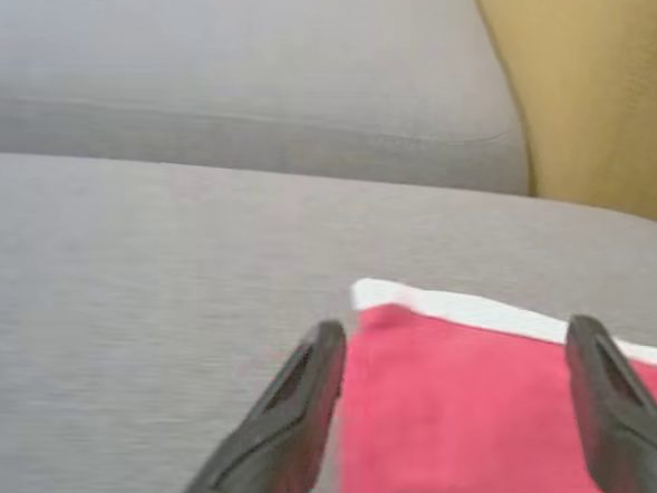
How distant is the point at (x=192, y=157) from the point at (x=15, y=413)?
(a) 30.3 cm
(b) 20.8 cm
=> (a)
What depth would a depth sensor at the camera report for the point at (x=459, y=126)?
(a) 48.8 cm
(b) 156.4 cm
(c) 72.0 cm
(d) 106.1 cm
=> (a)
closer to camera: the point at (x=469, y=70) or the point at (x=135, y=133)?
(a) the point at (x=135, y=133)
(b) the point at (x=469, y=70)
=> (a)
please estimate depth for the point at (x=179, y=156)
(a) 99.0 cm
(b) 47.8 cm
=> (b)
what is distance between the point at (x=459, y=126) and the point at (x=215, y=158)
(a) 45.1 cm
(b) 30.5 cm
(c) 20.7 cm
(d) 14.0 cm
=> (c)
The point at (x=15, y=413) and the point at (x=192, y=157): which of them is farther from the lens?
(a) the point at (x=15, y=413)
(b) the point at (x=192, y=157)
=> (b)
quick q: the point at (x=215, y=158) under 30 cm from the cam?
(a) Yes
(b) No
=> (b)
